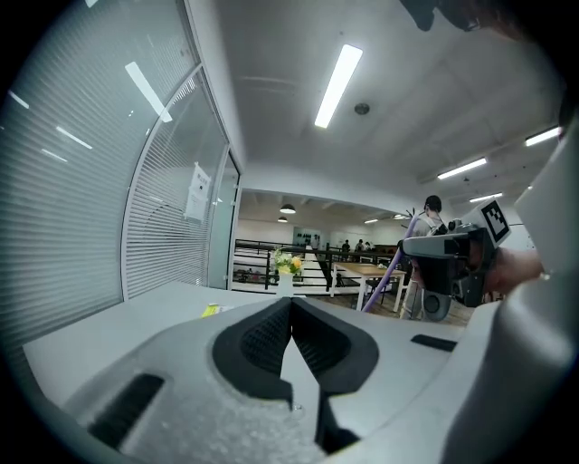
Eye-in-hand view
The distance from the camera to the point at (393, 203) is 123.6 in.
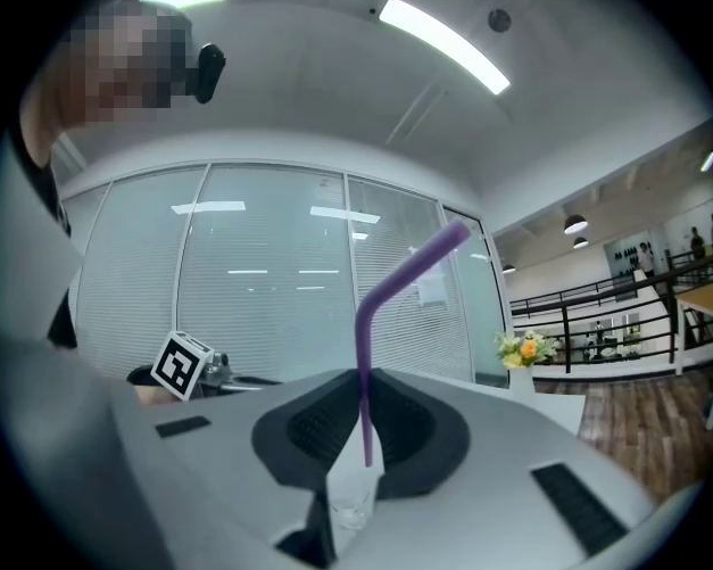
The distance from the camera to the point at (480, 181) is 81.9 in.
